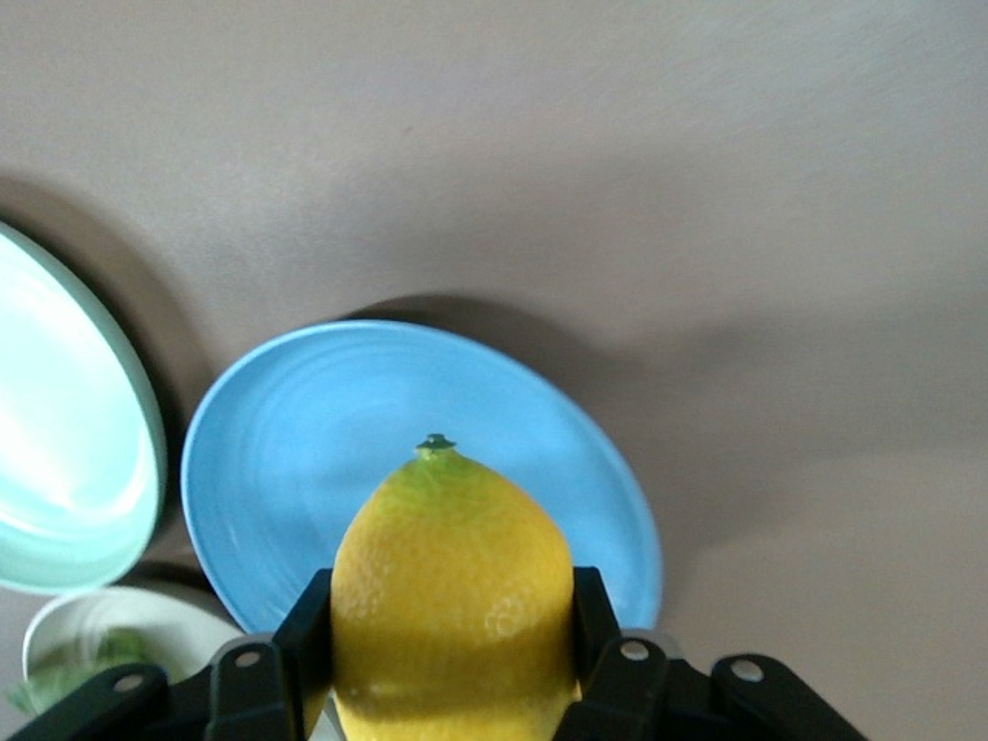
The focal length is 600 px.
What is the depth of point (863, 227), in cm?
18.6
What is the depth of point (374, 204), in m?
0.222
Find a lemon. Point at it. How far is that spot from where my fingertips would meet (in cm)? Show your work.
Where the fingertips would meet: pixel (458, 590), depth ~ 16.4 cm
Lemon: pixel (450, 587), depth ~ 12.8 cm
Ahead = object depth - fingertip depth = 12.8 - 16.4 = -3.6 cm
Right of the fingertips ~ 0.1 cm
Down from the fingertips ~ -1.4 cm
Straight-line distance = sqrt(ahead**2 + right**2 + down**2) = sqrt((-3.6)**2 + 0.1**2 + (-1.4)**2) = 3.9 cm
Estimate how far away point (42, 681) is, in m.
0.348
